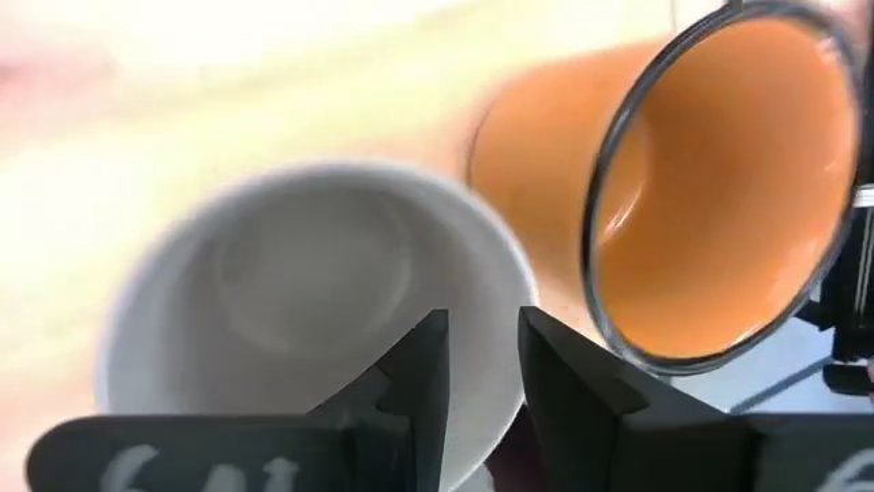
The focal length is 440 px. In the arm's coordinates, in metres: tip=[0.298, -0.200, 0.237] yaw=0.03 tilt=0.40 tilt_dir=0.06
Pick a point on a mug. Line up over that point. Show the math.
Mug: pixel (287, 284)
Spot straight below the gripper: (383, 230)
Offset right in the image ≈ -0.042 m
Offset up in the image ≈ -0.019 m
Image right, in the arm's axes = (cos(yaw), sin(yaw)) = (cos(0.03), sin(0.03)) = (1.000, 0.030)
Image up, in the arm's axes = (-sin(yaw), cos(yaw)) = (-0.030, 1.000)
Move = offset right × image right + offset up × image up = -0.042 × (1.000, 0.030) + (-0.019) × (-0.030, 1.000) = (-0.041, -0.020) m
New position = tip + move = (0.298, -0.200) + (-0.041, -0.020) = (0.257, -0.220) m
Length of the move = √((-0.041)² + (-0.020)²) = 0.046 m
Lined up already (within 0.02 m)? 0.046 ≥ 0.02, so no
